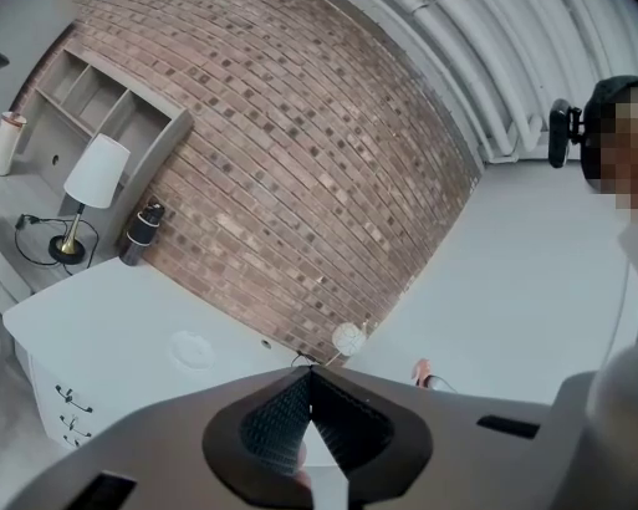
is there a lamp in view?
yes, there's a lamp
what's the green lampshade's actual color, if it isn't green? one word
white
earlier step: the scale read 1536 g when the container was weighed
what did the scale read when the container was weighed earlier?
the scale read 1536 g.
distance from the plate at (x=193, y=351) to the spot at pixel (x=217, y=381)?
About 11.8 centimetres, straight-line.
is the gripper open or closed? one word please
closed
